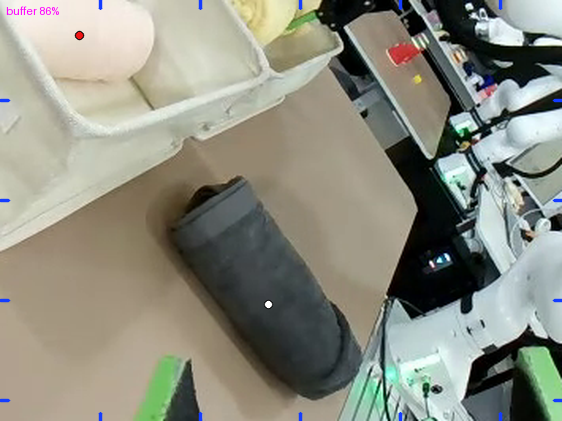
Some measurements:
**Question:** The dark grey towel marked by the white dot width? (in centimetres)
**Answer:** 8.8cm

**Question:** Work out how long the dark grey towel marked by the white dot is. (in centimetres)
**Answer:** 22.4cm

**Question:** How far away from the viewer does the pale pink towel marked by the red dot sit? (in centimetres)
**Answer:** 41.3cm

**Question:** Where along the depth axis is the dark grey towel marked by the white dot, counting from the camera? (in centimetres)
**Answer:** 47.6cm

